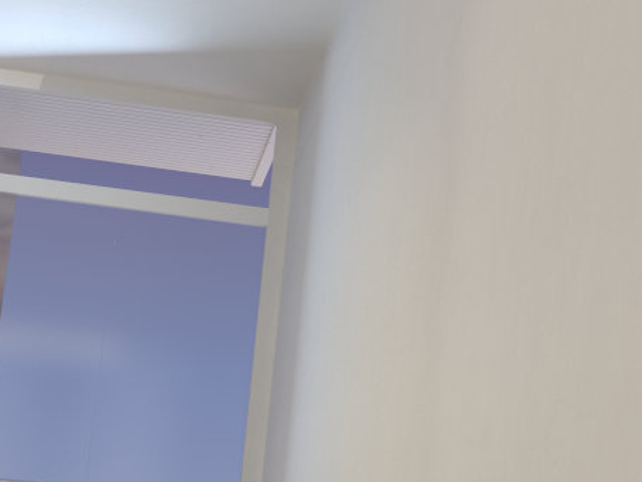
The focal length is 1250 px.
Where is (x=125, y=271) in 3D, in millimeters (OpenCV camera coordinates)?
(-1311, 209, 8356)

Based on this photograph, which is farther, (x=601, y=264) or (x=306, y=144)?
(x=306, y=144)

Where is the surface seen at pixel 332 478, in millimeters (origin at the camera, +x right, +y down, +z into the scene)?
(50, 1046, 5427)

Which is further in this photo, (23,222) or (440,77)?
(23,222)

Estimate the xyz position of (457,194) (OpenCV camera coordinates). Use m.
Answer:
(0.42, -0.14, 3.87)

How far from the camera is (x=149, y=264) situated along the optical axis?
840cm

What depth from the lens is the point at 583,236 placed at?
8.84ft

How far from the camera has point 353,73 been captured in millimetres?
6378

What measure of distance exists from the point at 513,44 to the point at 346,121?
2966 millimetres

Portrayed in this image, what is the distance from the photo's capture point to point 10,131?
9537 mm

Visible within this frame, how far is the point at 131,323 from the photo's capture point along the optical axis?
326 inches

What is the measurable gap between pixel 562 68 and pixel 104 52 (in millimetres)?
5457

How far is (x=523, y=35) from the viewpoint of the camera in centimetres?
338

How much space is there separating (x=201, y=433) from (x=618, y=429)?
239 inches

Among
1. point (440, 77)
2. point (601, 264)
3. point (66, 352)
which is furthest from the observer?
point (66, 352)

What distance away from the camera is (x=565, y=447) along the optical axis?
8.57 feet

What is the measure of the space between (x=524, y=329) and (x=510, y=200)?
0.42 meters

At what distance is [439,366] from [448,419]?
9.7 inches

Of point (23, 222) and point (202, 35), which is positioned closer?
point (202, 35)

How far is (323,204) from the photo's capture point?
6.85 metres

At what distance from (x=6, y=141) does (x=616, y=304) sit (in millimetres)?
7991

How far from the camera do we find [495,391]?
3.17 metres

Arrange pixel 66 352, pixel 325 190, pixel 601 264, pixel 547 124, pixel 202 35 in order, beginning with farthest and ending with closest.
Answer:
pixel 66 352 → pixel 202 35 → pixel 325 190 → pixel 547 124 → pixel 601 264
